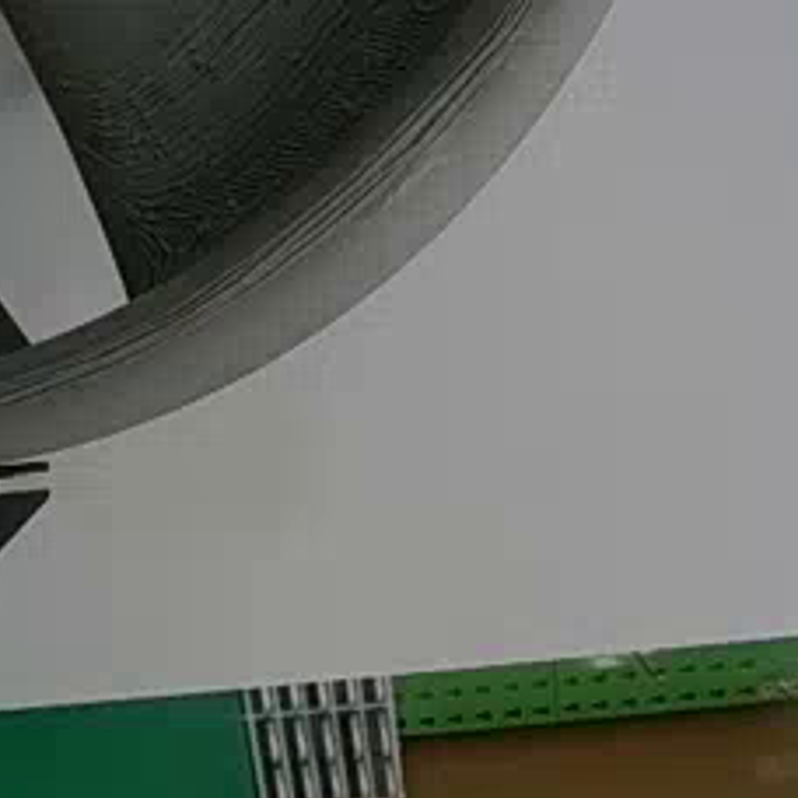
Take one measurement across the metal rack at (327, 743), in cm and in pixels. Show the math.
Actual span ≈ 21.8 cm
Edges: (254, 753), (397, 737)
Apparent span = √((397 − 254)² + (753 − 737)²) = 144 px
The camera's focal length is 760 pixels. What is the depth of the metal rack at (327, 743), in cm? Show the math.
Distance = focal length × actual span / apparent span = 760 × 21.8 / 144 = 115.1 cm
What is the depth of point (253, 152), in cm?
12.1
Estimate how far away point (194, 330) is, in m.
0.100
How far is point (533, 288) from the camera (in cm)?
30.2
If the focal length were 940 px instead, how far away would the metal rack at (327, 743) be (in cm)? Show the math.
Distance = focal length × actual span / apparent span = 940 × 21.8 / 144 = 142.3 cm
